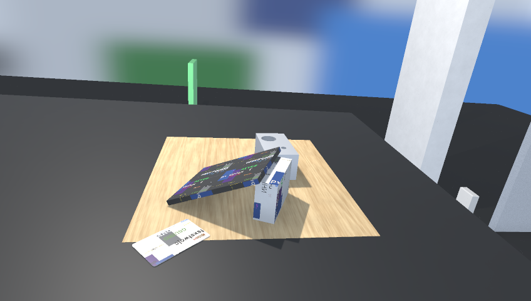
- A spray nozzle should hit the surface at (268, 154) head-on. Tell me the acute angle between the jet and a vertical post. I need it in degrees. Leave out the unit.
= 25
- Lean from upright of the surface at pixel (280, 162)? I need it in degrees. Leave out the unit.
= 90
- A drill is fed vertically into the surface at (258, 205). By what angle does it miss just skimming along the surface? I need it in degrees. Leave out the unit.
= 0
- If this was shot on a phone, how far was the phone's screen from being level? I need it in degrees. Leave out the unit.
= 68
